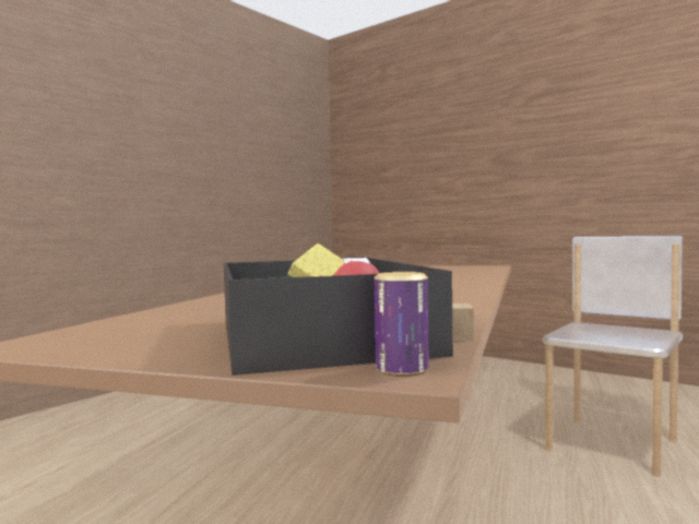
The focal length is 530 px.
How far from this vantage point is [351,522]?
1.644 m

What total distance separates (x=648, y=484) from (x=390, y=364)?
168.5 cm

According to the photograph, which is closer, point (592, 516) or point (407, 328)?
point (407, 328)

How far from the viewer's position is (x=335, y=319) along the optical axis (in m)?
0.693

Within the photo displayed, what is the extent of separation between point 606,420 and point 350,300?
2223mm

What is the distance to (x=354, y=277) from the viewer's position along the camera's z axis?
2.284ft

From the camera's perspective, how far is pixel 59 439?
236.7cm

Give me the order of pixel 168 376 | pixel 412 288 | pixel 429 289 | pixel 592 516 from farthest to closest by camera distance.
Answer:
pixel 592 516 → pixel 429 289 → pixel 168 376 → pixel 412 288

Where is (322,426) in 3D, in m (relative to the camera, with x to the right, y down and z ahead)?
(-0.124, 0.760, 2.457)

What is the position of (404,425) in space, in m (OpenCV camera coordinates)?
(0.254, 0.753, 2.449)

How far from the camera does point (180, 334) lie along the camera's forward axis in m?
0.943

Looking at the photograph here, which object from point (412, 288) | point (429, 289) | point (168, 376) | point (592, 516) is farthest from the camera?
point (592, 516)

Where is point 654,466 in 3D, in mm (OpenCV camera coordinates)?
(1090, 731, 1897)

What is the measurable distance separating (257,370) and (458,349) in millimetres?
296

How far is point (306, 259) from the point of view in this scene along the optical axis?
0.834m

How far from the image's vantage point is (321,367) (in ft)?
2.270

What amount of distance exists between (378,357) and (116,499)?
1588 millimetres

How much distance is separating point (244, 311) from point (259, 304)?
0.021 metres

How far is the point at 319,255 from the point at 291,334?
20.7cm

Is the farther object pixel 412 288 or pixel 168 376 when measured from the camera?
pixel 168 376

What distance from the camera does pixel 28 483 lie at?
195.2 cm

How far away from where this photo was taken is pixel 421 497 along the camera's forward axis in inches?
70.40
